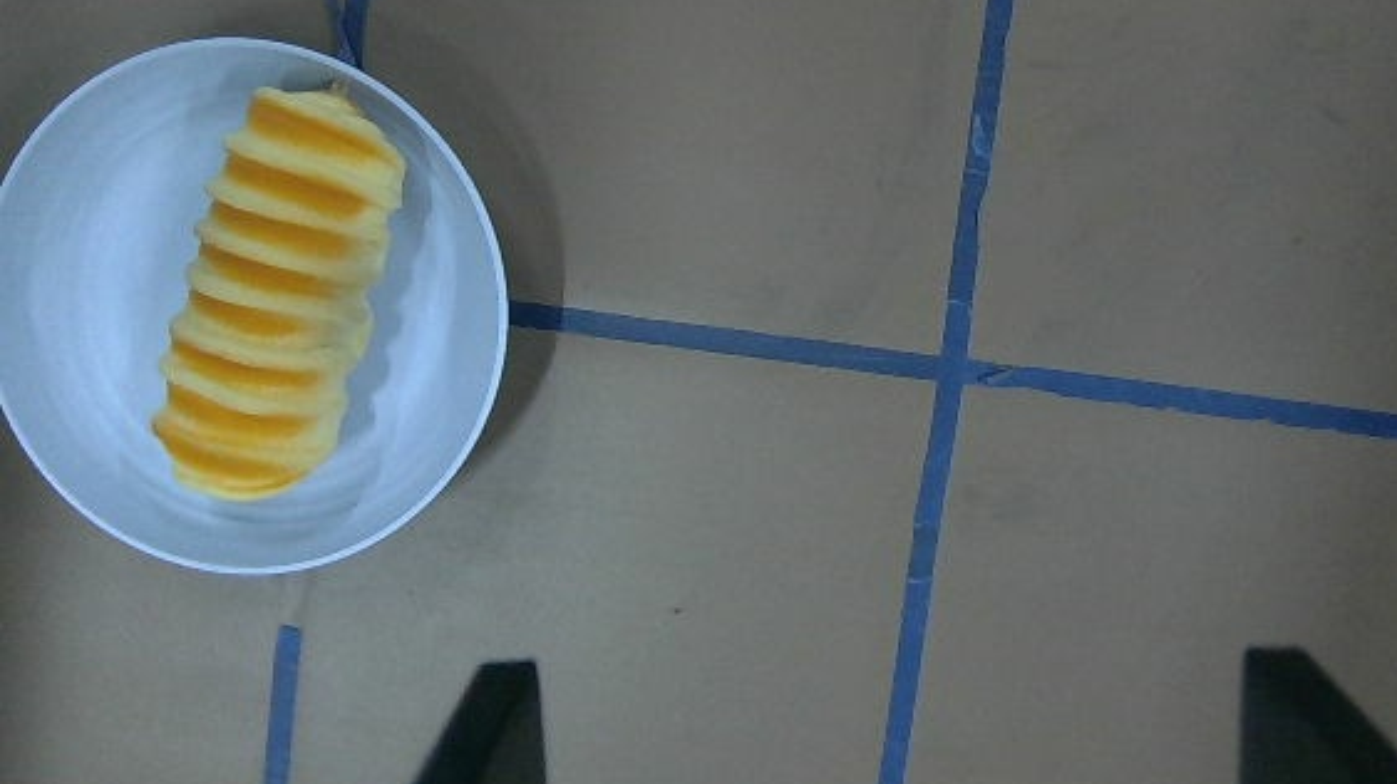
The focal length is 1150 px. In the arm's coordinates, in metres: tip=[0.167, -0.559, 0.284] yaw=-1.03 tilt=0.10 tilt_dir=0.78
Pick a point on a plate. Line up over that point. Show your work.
Plate: pixel (102, 192)
Going straight down, the gripper lands at: (851, 403)
Gap right in the picture ~ -0.286 m
Gap up in the picture ~ 0.088 m
Picture right, in the arm's axes = (cos(yaw), sin(yaw)) = (cos(-1.03), sin(-1.03)) = (0.515, -0.857)
Picture up, in the arm's axes = (-sin(yaw), cos(yaw)) = (0.857, 0.515)
Move = gap right * picture right + gap up * picture up = -0.286 * (0.515, -0.857) + 0.088 * (0.857, 0.515) = (-0.072, 0.290) m
New position = tip + move = (0.167, -0.559) + (-0.072, 0.290) = (0.095, -0.269) m
Distance to move = sqrt((-0.072)**2 + 0.290**2) = 0.299 m
Lined up before the move (within 0.02 m)? 0.299 >= 0.02, so no
